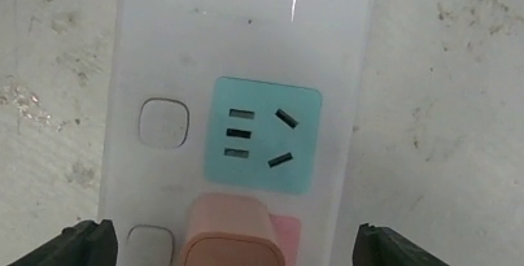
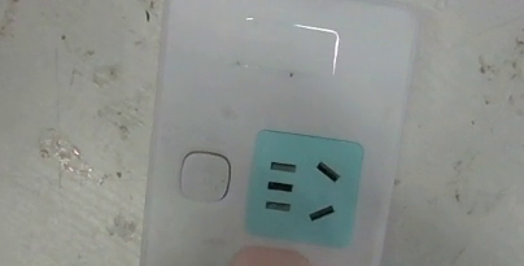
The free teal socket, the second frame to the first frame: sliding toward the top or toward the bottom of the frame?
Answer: toward the top
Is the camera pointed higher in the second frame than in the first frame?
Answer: yes
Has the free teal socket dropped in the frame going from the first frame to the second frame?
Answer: yes
